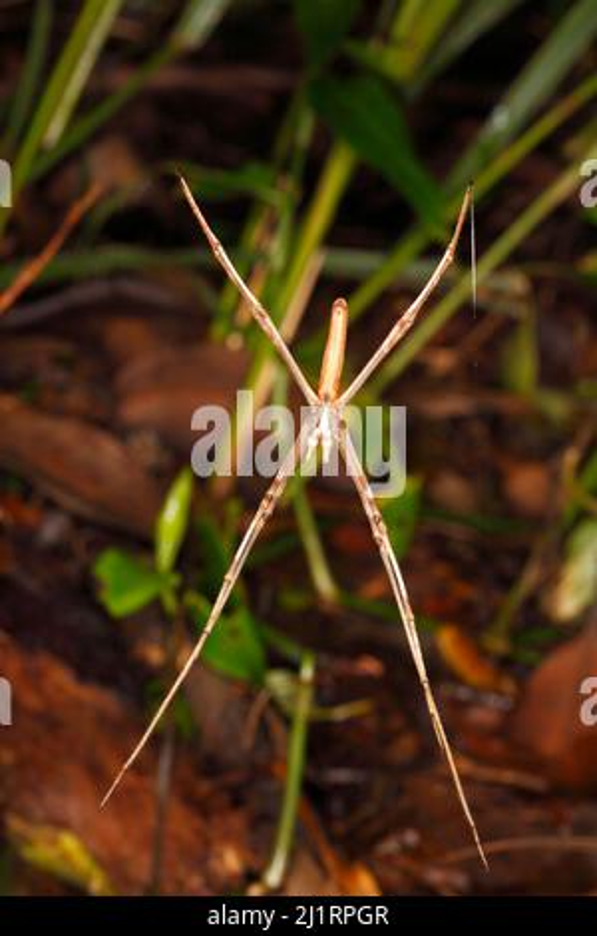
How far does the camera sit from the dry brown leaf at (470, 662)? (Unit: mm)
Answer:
382 mm.
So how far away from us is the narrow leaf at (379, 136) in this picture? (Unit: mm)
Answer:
About 382 mm.
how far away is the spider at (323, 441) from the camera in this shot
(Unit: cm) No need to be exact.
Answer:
Roughly 26 cm from the viewpoint.
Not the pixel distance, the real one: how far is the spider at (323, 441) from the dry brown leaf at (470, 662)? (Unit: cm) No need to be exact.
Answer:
Just about 13 cm.
